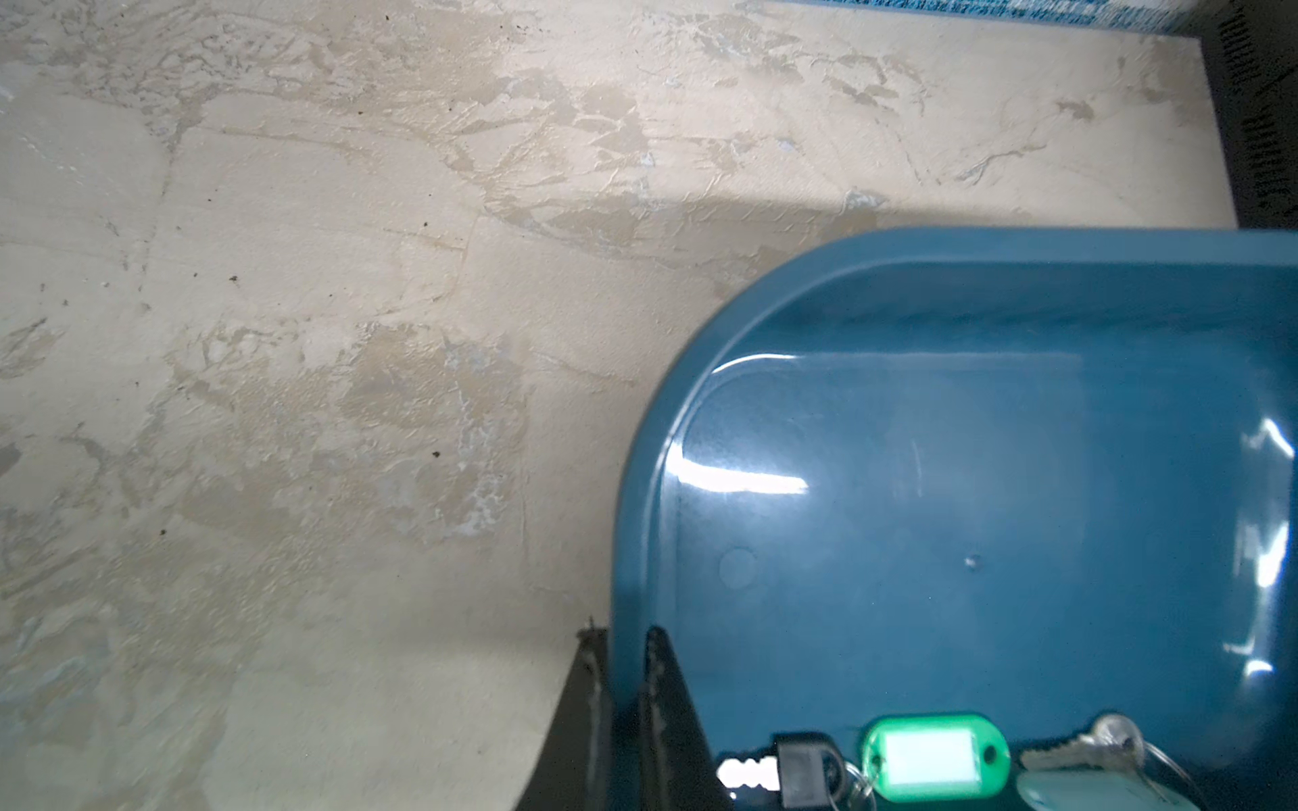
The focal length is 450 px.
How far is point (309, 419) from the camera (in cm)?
17.3
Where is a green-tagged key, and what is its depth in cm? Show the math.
Location: (933, 766)
Edge pixels: (861, 761), (1009, 755)
Apparent size = √((1009 - 861)² + (761 - 755)²) = 148 px
Actual size ≈ 4.5 cm
Distance from the camera = focal length · actual size / apparent size = 450 · 4.5 / 148 = 13.7 cm
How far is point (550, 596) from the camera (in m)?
0.158
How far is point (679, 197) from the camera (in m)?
0.219
